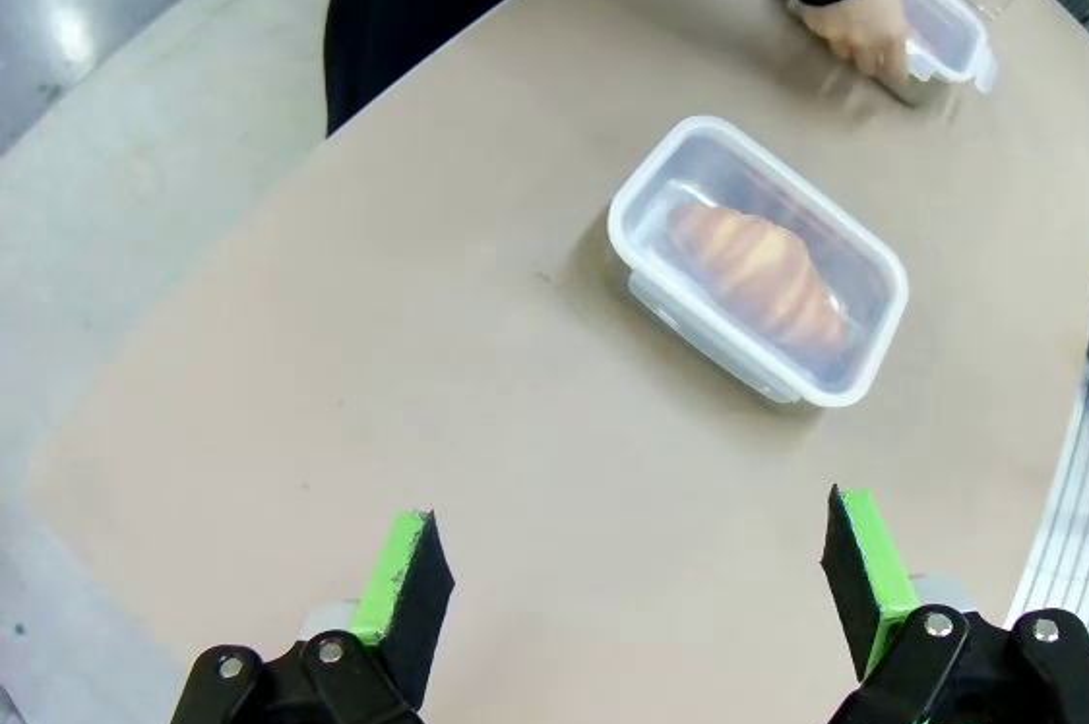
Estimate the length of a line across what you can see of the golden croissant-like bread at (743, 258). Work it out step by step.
True size ≈ 13.8 cm
Edge pixels: (675, 209), (843, 331)
Apparent size = √((843 - 675)² + (331 - 209)²) = 208 px
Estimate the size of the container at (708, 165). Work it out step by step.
True size ≈ 19.1 cm
Edge pixels: (634, 174), (879, 364)
Apparent size = √((879 - 634)² + (364 - 174)²) = 310 px
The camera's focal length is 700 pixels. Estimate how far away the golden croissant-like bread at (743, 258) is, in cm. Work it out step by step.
Depth = focal length · true size / apparent size = 700 · 13.8 / 208 = 46.4 cm
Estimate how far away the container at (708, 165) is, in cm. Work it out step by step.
Depth = focal length · true size / apparent size = 700 · 19.1 / 310 = 43.1 cm
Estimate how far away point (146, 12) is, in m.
1.375
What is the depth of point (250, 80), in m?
1.397
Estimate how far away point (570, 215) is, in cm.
46.0
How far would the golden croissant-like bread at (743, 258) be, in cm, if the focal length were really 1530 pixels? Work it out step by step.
Depth = focal length · true size / apparent size = 1530 · 13.8 / 208 = 101.5 cm
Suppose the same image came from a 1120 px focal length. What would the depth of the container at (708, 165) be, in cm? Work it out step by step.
Depth = focal length · true size / apparent size = 1120 · 19.1 / 310 = 69.0 cm
